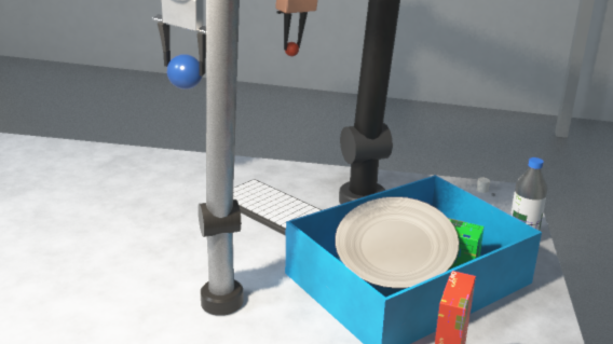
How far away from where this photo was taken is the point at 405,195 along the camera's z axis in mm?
1449

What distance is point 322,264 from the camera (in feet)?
3.961

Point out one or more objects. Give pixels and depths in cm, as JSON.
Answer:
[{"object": "bottle", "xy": [530, 195], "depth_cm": 139.5}, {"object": "ball", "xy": [184, 71], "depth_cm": 134.0}, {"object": "plate", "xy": [396, 242], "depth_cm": 126.9}, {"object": "box", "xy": [451, 335], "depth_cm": 97.9}]

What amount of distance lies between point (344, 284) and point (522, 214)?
0.494 m

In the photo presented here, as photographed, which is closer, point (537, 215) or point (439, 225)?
point (439, 225)

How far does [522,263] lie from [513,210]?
7.90 inches

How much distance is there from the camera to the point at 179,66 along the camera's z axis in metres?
1.340

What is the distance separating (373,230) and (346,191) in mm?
306

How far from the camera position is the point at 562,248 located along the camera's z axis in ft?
8.716

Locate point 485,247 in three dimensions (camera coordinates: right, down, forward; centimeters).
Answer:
(38.3, 16.3, 140.1)

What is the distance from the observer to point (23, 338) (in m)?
1.158

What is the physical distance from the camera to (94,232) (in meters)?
1.470

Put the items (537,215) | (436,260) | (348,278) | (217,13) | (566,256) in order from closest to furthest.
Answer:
(217,13), (348,278), (436,260), (537,215), (566,256)

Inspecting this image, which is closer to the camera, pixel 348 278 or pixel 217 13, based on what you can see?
pixel 217 13

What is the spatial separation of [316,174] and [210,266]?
0.618 metres

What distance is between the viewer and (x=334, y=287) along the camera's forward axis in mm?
1190

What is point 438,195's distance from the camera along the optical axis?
58.63 inches

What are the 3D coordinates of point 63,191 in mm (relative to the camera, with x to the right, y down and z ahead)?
(-582, 46, 1639)
